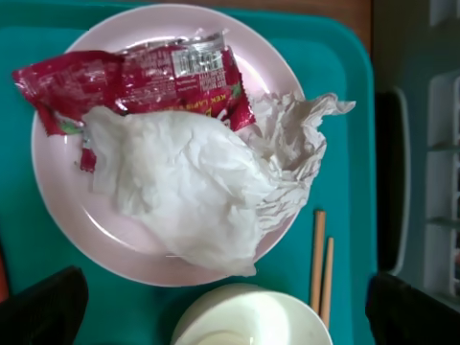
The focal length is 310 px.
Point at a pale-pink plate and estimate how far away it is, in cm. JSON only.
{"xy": [112, 230], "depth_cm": 20.4}
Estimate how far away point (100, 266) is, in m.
0.215
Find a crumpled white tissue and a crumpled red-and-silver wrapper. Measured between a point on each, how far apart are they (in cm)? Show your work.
Crumpled white tissue: at (189, 182), depth: about 18.8 cm
Crumpled red-and-silver wrapper: at (136, 81), depth: about 19.5 cm
Gap in the image plane: about 7.2 cm
Depth gap = 19.5 - 18.8 = 0.7 cm
Distance = sqrt(gap in the image plane^2 + depth gap^2) = sqrt(7.2^2 + 0.7^2) = 7.2 cm
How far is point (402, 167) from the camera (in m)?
0.243
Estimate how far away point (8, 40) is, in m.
0.194
